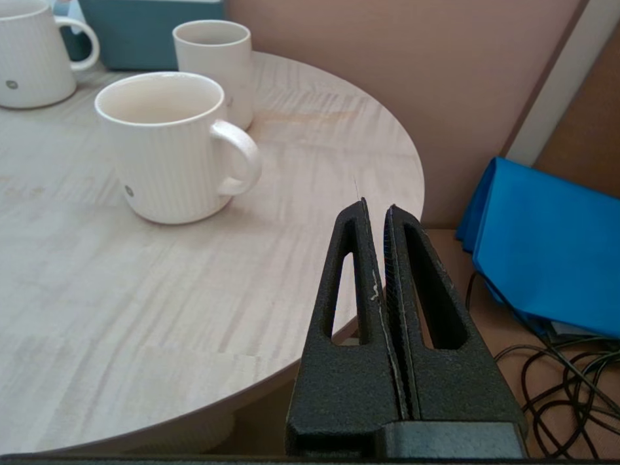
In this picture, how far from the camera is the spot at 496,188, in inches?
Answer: 24.0 inches, roughly.
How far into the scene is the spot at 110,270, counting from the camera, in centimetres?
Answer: It's about 32.3 centimetres away.
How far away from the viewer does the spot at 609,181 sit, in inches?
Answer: I'd say 25.8 inches.
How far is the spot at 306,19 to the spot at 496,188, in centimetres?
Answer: Roughly 38.0 centimetres.
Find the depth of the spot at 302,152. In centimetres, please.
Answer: Approximately 44.0 centimetres.
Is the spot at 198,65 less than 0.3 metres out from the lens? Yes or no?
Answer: No.
